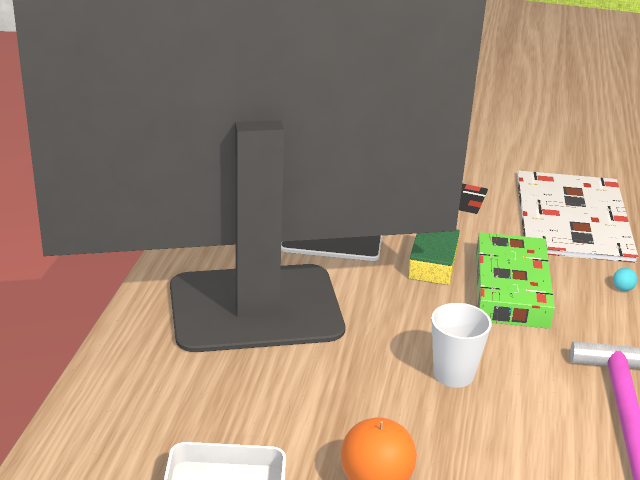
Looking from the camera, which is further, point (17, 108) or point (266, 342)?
point (17, 108)

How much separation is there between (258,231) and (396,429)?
326 mm

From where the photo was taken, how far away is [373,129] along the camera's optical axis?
1.277m

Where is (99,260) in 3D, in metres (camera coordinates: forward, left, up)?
(2.906, 0.614, -0.057)

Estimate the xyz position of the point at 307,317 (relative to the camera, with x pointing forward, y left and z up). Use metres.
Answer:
(1.368, 0.016, -0.102)

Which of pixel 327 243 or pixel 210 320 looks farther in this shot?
pixel 327 243

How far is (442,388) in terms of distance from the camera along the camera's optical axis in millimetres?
1274

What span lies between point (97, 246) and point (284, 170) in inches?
9.88

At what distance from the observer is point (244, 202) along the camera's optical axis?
1270mm

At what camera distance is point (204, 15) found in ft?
3.811

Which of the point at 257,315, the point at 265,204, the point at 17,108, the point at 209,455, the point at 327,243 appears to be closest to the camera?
the point at 209,455

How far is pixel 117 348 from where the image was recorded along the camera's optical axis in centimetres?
131.3

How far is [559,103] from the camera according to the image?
1.992m

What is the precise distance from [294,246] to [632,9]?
51.92 inches

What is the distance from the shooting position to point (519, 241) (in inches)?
59.05

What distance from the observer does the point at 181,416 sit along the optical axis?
3.979 ft

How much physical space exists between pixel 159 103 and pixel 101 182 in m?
0.124
